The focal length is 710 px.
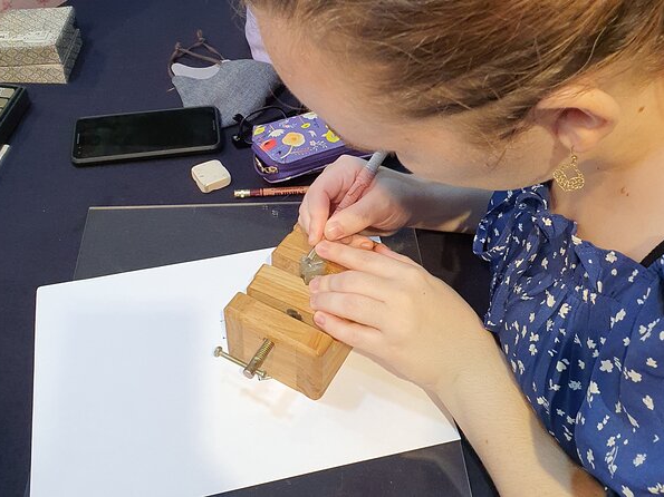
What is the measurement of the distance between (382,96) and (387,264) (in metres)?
0.21

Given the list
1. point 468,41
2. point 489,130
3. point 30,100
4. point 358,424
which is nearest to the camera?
point 468,41

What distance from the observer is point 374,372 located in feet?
2.09

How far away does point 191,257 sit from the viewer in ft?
2.38

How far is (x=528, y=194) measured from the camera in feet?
2.18

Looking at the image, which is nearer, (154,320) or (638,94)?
(638,94)

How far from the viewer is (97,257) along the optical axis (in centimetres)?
72

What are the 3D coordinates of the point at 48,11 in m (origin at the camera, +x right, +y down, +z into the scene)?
(-0.37, -0.31, 0.92)

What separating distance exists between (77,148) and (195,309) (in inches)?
11.1

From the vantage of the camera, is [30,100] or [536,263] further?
[30,100]

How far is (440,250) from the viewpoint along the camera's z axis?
744mm

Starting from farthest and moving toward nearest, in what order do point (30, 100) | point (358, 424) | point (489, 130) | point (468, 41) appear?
point (30, 100), point (358, 424), point (489, 130), point (468, 41)

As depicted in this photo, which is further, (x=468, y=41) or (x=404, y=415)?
(x=404, y=415)

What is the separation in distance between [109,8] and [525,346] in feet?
2.58

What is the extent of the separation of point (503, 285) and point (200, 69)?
0.51 metres

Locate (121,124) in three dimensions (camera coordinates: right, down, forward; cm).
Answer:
(-25, -15, 85)

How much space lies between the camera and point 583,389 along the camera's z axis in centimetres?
55

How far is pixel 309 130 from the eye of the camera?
2.64ft

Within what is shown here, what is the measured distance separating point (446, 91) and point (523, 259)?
266 millimetres

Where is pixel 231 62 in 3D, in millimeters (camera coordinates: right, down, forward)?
(-128, -237, 906)

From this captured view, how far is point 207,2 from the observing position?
105 centimetres

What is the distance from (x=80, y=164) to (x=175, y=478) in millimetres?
411

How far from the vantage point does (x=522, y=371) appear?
598 mm
